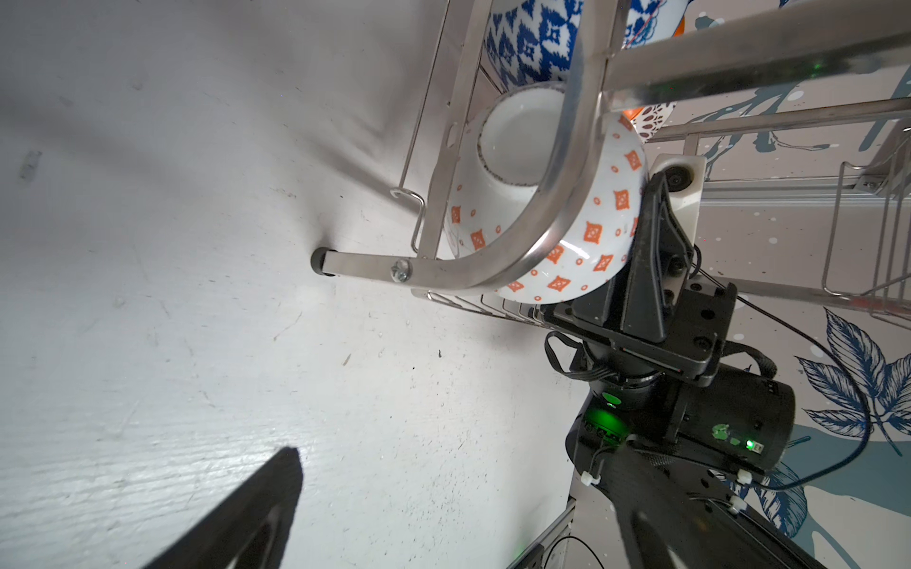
Quick one: is the rack at (823, 38) leftward of the tool tip?
Options: Yes | No
-> No
Quick one: is the bowl at (507, 139) leftward of the tool tip?
Options: Yes | No
-> No
With 10 centimetres more along my pointing direction, would I still be short of the bowl at (507, 139)?
Options: Yes | No
-> No
By how much should the gripper move forward to bring its tips level with the rack at (823, 38)?
Options: 2 centimetres | 4 centimetres | 11 centimetres | 6 centimetres
-> 2 centimetres
Up or down from the gripper's aim in the wrist cam: how far to the bowl at (507, 139)?
Options: up: 8 centimetres | down: 8 centimetres
-> up: 8 centimetres
in the cam frame, jaws up or down toward the rack at (823, 38)
Options: down | up
-> up
